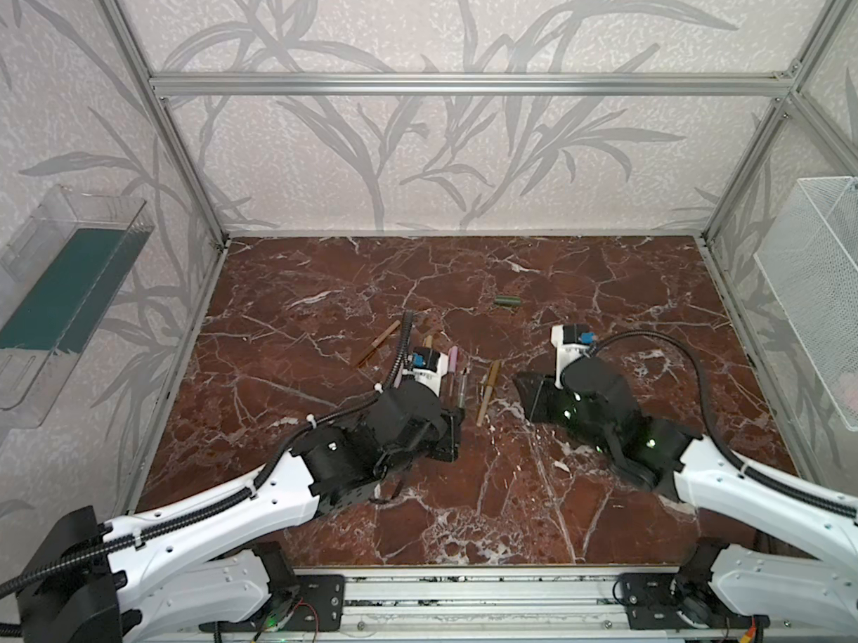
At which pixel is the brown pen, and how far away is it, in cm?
(393, 327), 107.1 cm
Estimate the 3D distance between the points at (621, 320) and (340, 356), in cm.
58.6
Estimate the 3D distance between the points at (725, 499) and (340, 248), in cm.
91.6
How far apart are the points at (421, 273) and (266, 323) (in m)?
0.347
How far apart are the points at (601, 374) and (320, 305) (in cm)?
67.7
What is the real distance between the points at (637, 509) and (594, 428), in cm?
30.2
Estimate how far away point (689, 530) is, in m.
0.821
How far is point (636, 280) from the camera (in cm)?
116.3
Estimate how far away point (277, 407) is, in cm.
96.1
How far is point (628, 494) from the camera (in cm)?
85.7
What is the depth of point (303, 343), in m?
1.050
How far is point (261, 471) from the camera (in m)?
0.519
